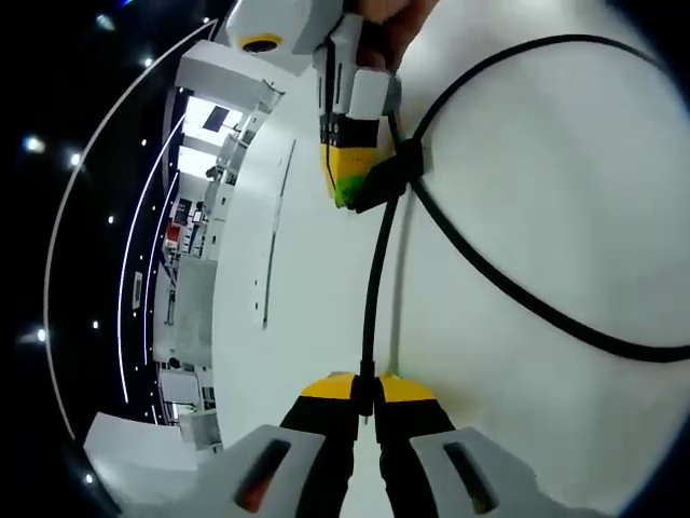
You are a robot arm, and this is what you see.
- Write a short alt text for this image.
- Gripper jaws with yellow tips hold a black cable over a white surface while a second gripper works nearby.
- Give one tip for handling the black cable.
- Grip it firmly but gently, and avoid bending it sharply or yanking it so that it isn't damaged.
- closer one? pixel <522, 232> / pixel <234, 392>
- Of pixel <522, 232> and pixel <234, 392>, the lower depth value goes to pixel <522, 232>.
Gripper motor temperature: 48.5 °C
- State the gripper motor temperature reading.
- 48.5 °C
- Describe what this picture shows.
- A fisheye view shows two grippers with yellow on their tips handling a looped black cable on a white surface, with a hand at the top and a room with bright lights off to the left.
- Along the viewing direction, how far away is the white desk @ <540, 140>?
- The distance between the lens and the white desk @ <540, 140> is 3.0 in.
